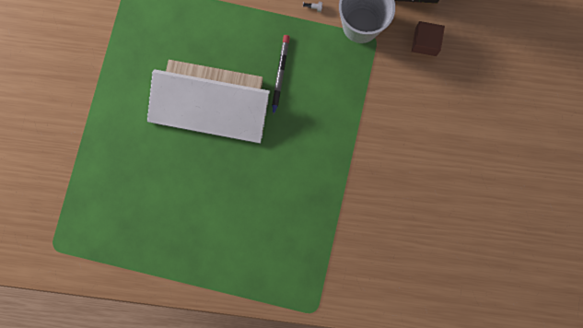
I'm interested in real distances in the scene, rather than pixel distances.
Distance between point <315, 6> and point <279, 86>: 122 millimeters
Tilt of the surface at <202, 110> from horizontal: 30 degrees
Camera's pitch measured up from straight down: 7 degrees
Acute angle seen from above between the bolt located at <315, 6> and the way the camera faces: 84 degrees
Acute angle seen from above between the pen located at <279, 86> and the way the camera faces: 6 degrees
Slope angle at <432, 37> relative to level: 0 degrees
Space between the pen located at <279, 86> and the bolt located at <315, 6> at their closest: 45 millimeters
